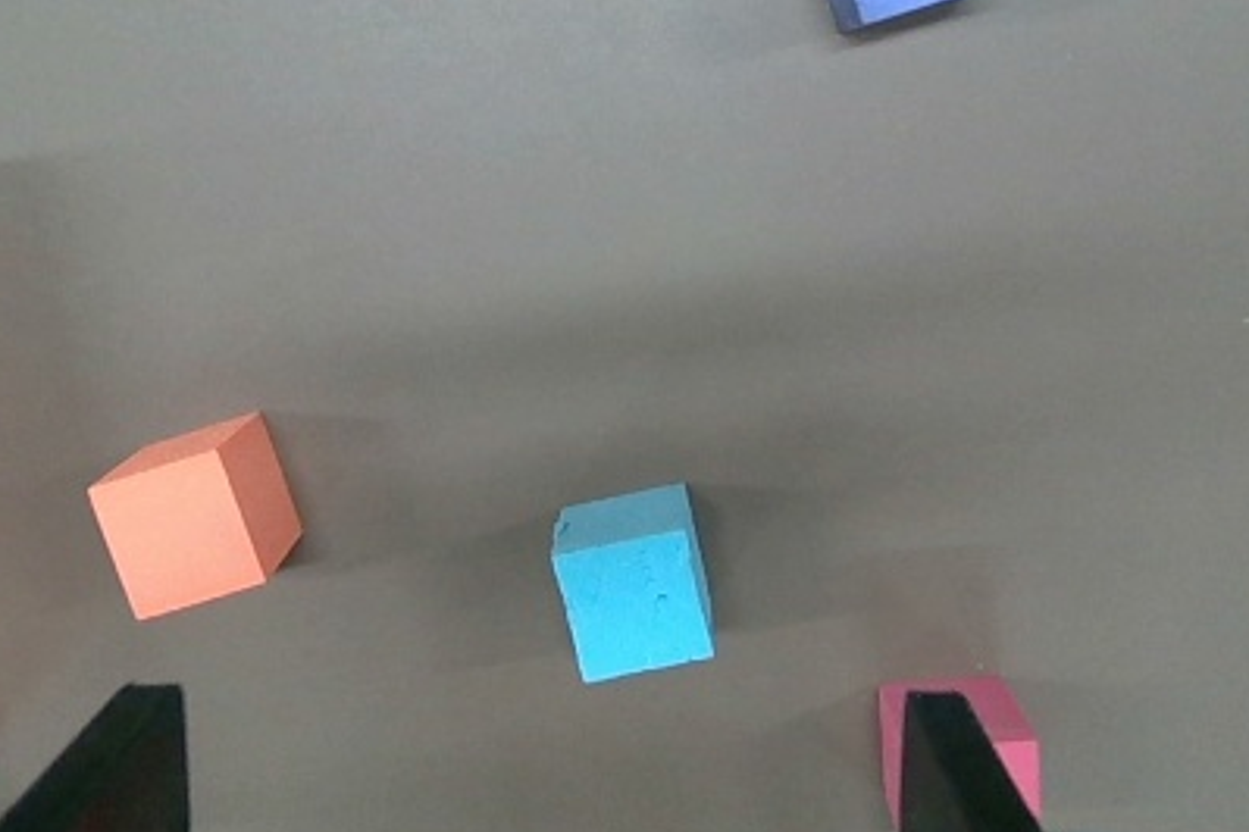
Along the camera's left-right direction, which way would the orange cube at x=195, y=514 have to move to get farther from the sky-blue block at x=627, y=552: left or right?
left
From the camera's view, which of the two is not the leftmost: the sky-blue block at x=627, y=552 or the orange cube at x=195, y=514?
the sky-blue block
